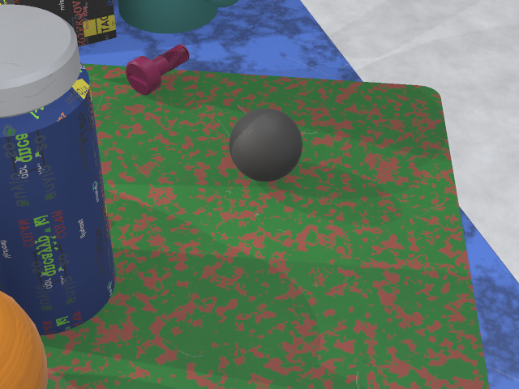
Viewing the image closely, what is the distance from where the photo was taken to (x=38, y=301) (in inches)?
13.29

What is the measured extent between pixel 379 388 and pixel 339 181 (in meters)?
0.135

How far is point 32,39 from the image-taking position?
0.951ft

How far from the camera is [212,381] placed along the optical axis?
0.345 m

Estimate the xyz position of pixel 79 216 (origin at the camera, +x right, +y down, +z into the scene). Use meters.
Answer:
(-0.072, 0.009, 0.321)

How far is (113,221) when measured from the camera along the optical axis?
16.37 inches

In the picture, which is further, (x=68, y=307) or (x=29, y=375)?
(x=68, y=307)

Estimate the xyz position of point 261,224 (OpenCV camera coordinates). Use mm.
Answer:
(1, 15, 418)

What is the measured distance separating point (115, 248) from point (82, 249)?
0.228ft

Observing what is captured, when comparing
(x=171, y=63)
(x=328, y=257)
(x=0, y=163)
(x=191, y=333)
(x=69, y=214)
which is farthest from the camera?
(x=171, y=63)

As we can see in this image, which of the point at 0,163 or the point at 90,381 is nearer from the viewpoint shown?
the point at 0,163

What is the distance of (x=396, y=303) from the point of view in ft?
1.248

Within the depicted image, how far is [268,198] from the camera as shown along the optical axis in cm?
43.2

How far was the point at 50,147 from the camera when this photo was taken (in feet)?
0.955

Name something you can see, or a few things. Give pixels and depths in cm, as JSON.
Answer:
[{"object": "ball", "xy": [265, 144], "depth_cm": 41.5}]

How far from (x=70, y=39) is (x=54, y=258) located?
0.090 m

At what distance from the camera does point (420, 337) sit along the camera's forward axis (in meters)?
0.366

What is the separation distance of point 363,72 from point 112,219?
127.1 cm
